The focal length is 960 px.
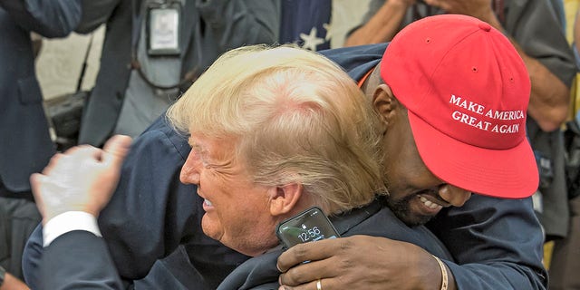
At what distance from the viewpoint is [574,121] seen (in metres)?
3.54

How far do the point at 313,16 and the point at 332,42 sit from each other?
480mm

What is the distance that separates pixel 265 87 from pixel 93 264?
457 mm

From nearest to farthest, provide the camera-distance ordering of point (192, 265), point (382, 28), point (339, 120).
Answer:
1. point (339, 120)
2. point (192, 265)
3. point (382, 28)

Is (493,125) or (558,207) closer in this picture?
(493,125)

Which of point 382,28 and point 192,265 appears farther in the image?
point 382,28

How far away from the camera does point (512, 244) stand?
6.60 ft

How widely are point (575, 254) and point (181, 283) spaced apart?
5.93 ft

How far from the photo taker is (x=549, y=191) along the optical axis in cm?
348

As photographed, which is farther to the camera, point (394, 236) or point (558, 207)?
point (558, 207)

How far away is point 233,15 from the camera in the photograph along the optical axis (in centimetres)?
361

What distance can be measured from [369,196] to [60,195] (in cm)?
59

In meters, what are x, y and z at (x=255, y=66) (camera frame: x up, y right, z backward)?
(0.15, -0.07, -1.81)

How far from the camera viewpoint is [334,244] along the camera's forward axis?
5.50ft

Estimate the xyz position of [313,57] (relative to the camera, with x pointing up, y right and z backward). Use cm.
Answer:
(17, 4, -186)

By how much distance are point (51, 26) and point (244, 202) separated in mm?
1787

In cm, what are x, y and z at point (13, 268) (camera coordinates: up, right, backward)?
(-42, -93, -322)

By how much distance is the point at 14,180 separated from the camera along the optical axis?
11.3 feet

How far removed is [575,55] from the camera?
3.48 meters

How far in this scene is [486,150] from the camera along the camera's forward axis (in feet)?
5.96

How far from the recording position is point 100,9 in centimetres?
375

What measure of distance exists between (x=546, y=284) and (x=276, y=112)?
77cm

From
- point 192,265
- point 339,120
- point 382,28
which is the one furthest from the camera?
point 382,28
